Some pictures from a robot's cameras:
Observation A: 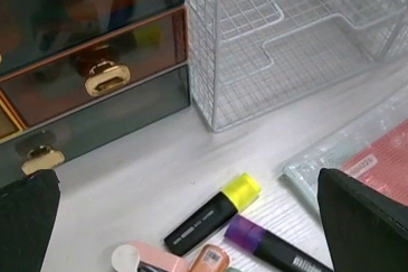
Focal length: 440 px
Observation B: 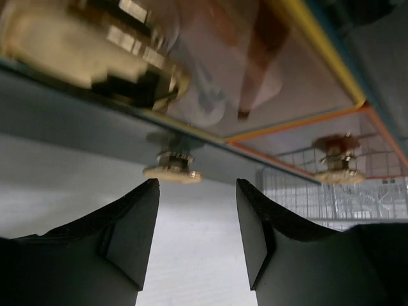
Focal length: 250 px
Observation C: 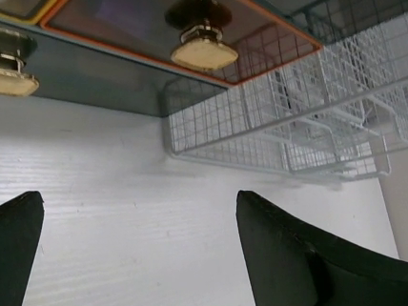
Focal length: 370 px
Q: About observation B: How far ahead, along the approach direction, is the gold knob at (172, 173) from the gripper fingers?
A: 0.009 m
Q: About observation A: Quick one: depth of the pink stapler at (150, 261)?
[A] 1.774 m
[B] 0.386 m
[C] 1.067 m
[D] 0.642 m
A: [B] 0.386 m
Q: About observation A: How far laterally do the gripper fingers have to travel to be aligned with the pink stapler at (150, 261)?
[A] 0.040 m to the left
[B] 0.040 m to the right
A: [A] 0.040 m to the left
